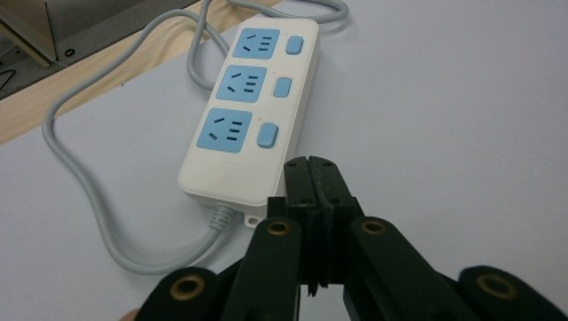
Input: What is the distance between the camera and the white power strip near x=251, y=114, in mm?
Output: approximately 210 mm
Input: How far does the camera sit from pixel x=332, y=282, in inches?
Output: approximately 3.2 in
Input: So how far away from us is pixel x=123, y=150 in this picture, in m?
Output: approximately 0.251 m
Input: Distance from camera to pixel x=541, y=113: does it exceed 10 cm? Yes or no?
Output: yes
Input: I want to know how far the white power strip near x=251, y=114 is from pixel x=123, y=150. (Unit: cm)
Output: approximately 12.5 cm
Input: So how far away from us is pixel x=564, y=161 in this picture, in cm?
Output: approximately 19.3 cm
